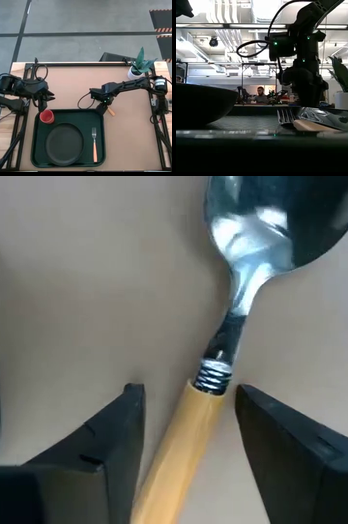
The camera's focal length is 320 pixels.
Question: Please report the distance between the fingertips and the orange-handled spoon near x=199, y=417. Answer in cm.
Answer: 1.1 centimeters

